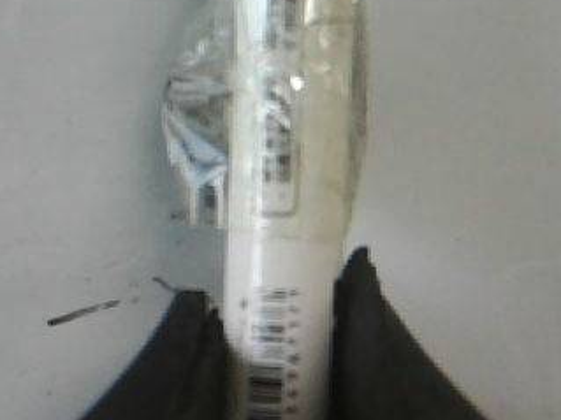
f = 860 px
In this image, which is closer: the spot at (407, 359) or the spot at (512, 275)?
the spot at (407, 359)
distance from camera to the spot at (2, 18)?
0.133 meters
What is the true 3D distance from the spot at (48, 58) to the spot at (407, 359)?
0.074 meters
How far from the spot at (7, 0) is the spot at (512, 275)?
0.096 meters
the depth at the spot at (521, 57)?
0.145 meters
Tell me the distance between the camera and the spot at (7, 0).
0.133 meters
